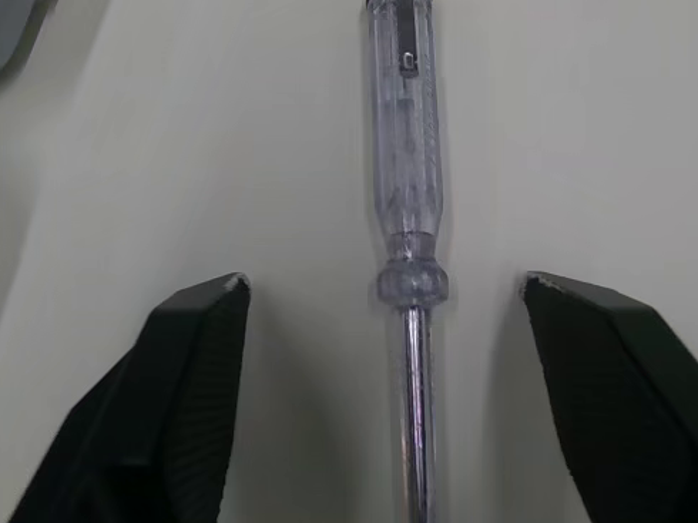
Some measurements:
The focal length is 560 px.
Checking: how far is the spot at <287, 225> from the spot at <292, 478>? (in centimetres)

approx 4.6 cm

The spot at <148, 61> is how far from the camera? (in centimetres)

Somewhere near 11.9 cm.

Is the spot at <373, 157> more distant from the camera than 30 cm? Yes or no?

No

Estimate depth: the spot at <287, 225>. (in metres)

It's 0.109 m away.

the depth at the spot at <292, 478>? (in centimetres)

I'd say 9.8 cm.

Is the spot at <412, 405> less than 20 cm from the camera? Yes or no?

Yes

